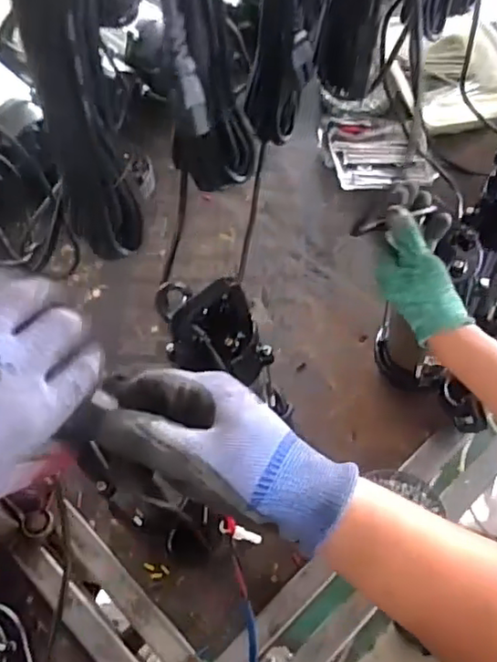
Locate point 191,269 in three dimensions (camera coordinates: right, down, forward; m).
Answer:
(-0.087, -0.092, 0.989)

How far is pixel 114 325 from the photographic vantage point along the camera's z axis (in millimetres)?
974

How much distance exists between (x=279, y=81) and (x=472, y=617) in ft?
1.618

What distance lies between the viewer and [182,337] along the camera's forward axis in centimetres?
60.4

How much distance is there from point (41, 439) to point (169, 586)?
0.515 m

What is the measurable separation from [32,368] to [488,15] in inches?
50.30

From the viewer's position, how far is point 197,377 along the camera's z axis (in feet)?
1.204

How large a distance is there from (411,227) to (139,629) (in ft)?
1.854

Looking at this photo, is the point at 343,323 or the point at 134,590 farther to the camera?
the point at 343,323

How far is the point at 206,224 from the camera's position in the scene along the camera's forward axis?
1.089m

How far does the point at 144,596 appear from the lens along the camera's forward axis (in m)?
0.741

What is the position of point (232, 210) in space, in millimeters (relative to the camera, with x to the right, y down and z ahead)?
(-25, -202, 1083)

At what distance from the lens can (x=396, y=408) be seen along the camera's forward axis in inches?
33.32

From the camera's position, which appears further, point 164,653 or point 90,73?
point 164,653

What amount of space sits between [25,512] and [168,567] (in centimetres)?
20.1

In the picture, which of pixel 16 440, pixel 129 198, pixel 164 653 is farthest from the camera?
pixel 164 653

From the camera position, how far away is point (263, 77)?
0.613 metres

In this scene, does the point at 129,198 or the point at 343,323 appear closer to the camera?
the point at 129,198

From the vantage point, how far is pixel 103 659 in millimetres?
705

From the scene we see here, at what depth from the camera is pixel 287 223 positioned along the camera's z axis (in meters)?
1.056

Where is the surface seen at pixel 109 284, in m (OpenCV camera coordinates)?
(-0.213, -0.066, 0.985)

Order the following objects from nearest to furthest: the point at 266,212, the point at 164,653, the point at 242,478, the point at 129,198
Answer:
the point at 242,478
the point at 129,198
the point at 164,653
the point at 266,212

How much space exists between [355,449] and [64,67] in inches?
23.58
